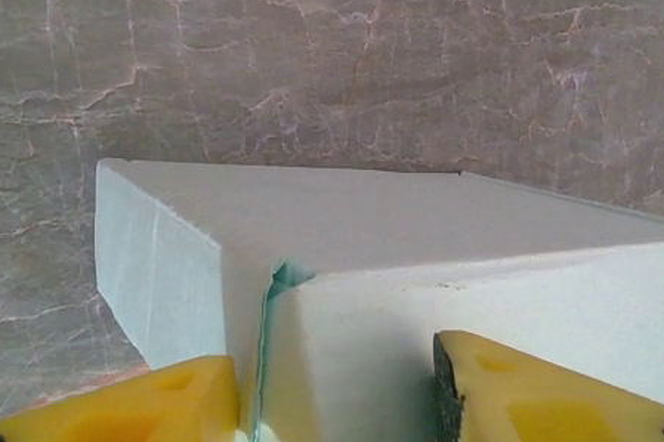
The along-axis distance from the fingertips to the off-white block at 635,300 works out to 0.036 m.
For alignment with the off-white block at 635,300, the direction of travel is right.
